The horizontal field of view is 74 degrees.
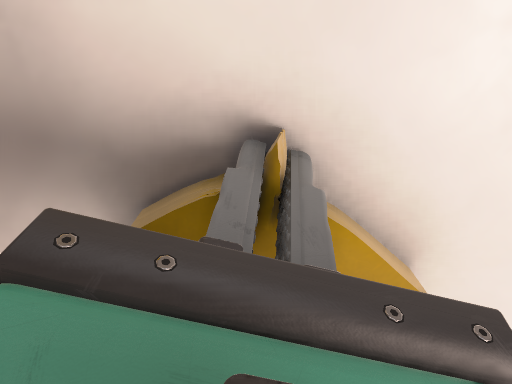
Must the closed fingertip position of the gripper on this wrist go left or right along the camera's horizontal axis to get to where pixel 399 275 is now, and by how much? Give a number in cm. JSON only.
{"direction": "right", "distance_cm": 5.9}

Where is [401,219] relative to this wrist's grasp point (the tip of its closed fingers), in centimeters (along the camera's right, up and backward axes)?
(6.7, -2.8, -1.3)

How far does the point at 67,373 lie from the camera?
5.0 cm

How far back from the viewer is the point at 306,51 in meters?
0.135

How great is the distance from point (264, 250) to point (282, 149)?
0.149ft

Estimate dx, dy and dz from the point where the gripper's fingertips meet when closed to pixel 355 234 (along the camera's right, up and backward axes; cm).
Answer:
(3.6, -3.3, 1.1)

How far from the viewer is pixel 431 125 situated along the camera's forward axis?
148 millimetres

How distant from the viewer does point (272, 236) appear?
0.486 feet

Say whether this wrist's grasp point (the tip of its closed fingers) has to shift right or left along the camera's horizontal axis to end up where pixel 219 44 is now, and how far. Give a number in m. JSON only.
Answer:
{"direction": "left", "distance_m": 0.023}

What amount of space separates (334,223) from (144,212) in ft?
0.308

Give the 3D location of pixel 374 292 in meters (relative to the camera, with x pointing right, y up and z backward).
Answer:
(0.027, -0.023, -0.078)

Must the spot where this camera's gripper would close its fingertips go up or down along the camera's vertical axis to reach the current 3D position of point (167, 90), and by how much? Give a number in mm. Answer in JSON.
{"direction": "up", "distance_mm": 30}

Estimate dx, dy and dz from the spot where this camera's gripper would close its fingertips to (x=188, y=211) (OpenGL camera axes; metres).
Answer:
(-0.038, -0.022, 0.015)

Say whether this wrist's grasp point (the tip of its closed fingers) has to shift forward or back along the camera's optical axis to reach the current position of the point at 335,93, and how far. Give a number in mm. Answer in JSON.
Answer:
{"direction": "back", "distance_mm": 21}

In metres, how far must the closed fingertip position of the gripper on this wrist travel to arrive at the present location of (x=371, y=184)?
0.049

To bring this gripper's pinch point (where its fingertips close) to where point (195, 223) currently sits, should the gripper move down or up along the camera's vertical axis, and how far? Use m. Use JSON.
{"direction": "down", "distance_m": 0.028}

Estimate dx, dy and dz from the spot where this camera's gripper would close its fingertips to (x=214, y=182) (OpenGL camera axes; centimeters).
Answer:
(-2.8, -0.9, -0.1)

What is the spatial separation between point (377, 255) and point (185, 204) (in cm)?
9.0

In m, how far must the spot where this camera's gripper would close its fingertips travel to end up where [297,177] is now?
0.028

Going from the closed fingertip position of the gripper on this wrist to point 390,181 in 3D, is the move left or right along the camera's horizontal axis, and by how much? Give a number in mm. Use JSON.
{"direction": "right", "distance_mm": 57}
